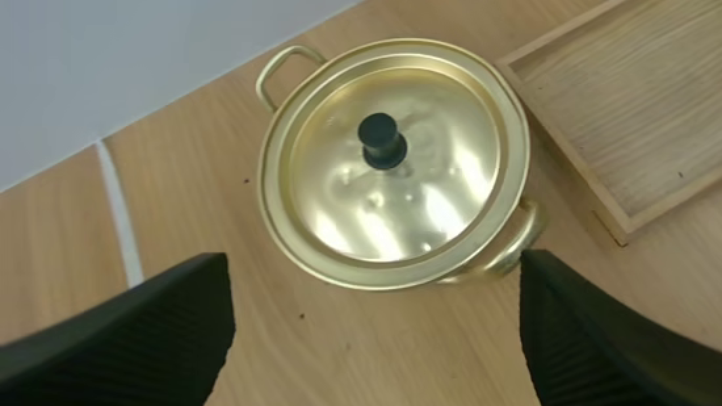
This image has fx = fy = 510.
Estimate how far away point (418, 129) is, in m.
0.32
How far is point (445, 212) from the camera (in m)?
0.29
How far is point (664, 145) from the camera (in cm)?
35.4
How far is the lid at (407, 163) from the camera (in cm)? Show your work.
Real span ≈ 16.7 cm
Edge pixels: (259, 174), (530, 154)
Span in the image = √((530 - 259)² + (174 - 154)²) = 272 px
Distance from the camera = focal length · real span / span in the image = 510 · 16.7 / 272 = 31.3 cm
